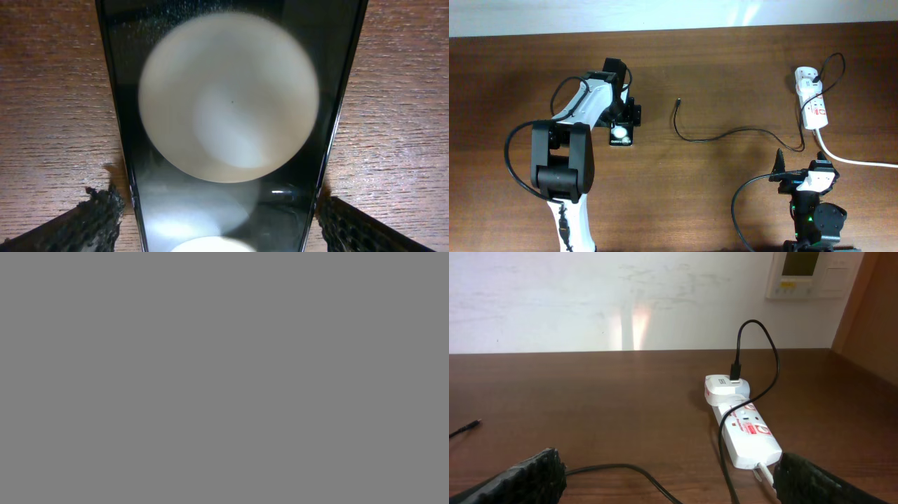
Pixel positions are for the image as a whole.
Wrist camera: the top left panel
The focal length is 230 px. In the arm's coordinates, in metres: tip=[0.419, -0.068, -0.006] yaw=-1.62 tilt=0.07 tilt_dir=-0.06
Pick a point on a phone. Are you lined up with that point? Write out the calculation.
Phone: at (224, 126)
Going straight down, the gripper lands at: (223, 206)
Offset right in the picture ≈ 0.000 m
Offset up in the picture ≈ 0.039 m
Picture right, in the arm's axes = (cos(yaw), sin(yaw)) = (cos(-1.62), sin(-1.62)) = (-0.049, -0.999)
Picture up, in the arm's axes = (-sin(yaw), cos(yaw)) = (0.999, -0.049)
Move = offset right × picture right + offset up × picture up = 0.000 × (-0.049, -0.999) + 0.039 × (0.999, -0.049) = (0.039, -0.002) m
Goal = tip + move = (0.419, -0.068) + (0.039, -0.002) = (0.458, -0.070) m
Distance to move = √(0.039² + (-0.002)²) = 0.039 m
Lined up (within 0.02 m)? 0.039 ≥ 0.02, so no
